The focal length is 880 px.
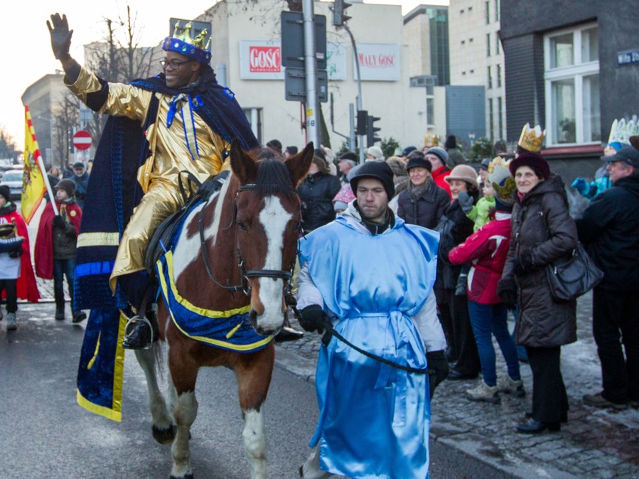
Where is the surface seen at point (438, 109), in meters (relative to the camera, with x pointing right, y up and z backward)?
(8.92, 9.75, -66.09)

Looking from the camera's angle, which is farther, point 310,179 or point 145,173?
point 310,179

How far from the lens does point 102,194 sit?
20.3ft

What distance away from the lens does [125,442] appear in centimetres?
646

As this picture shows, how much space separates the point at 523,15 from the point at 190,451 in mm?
11434

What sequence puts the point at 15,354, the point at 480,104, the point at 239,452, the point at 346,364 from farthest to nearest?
the point at 480,104, the point at 15,354, the point at 239,452, the point at 346,364

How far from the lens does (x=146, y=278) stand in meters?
5.54

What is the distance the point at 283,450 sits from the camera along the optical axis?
19.8 ft

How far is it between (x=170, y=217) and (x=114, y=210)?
2.76 ft

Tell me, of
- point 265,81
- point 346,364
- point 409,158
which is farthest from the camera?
point 265,81

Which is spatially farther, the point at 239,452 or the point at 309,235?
the point at 239,452

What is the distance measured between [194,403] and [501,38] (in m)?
12.1

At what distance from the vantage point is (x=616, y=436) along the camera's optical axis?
6006 millimetres

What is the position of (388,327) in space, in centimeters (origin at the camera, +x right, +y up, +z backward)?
(34, -43, -429)

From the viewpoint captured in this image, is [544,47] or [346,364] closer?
[346,364]

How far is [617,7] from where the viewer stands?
13.5 metres

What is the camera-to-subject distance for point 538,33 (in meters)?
15.1

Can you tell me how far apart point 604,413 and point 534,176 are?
6.19ft

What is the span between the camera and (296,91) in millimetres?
11888

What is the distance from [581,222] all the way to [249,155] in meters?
3.11

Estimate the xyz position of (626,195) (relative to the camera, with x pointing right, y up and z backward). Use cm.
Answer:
(229, 33, -648)

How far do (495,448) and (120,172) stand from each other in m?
3.18

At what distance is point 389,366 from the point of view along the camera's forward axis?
4243 mm
